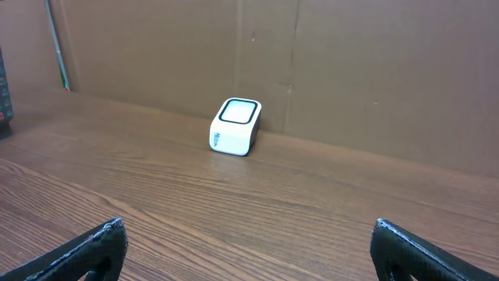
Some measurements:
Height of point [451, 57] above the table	22 cm
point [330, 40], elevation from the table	24 cm
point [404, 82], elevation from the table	17 cm
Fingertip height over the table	19 cm
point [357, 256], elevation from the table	0 cm
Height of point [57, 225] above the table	0 cm
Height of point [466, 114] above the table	12 cm
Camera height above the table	26 cm
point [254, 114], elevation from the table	8 cm
